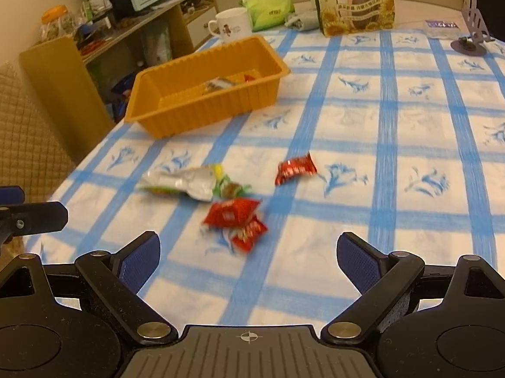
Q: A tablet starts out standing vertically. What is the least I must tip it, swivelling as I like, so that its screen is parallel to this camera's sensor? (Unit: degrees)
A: 45
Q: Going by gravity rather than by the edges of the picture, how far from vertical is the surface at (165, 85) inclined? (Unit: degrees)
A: 15
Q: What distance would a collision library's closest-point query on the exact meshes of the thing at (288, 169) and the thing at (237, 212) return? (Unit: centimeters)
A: 4.8
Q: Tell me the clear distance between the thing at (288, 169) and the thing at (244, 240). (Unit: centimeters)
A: 6.8
